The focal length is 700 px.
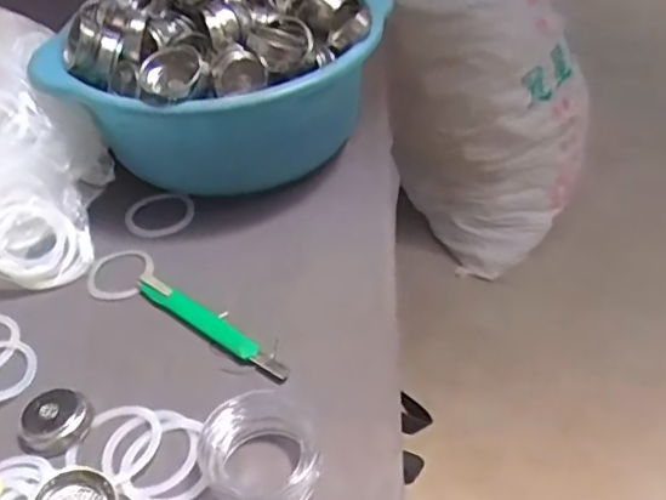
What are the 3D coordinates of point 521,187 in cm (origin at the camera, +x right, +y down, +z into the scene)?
(40.1, -13.3, 148.6)

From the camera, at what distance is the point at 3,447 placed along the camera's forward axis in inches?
17.18

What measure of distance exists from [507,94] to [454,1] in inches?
8.98

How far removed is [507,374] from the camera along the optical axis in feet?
4.23

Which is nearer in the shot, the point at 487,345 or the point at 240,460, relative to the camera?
the point at 240,460

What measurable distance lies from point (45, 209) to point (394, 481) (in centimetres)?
34.6

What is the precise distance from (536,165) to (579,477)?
2.110ft

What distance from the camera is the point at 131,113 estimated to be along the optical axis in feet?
1.70

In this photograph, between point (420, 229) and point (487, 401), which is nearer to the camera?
point (487, 401)

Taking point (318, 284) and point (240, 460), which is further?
point (318, 284)

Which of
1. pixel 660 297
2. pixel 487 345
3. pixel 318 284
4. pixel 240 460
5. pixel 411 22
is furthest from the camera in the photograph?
pixel 660 297

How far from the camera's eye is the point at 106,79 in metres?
0.56

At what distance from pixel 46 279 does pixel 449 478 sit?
804 mm

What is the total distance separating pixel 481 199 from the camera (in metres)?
1.50

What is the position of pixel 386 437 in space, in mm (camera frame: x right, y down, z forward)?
(33, 114, 425)

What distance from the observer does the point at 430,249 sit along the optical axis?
152.2 cm

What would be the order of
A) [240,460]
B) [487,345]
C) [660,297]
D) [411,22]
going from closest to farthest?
[240,460], [411,22], [487,345], [660,297]

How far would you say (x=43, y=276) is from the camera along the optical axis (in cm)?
53.3

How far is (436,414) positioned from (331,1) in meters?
0.82

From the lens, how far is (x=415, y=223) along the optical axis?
1.56 m

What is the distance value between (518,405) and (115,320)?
906mm

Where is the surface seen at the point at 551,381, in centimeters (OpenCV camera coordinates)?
(40.0, 24.1, 127.5)

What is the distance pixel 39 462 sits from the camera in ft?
1.37
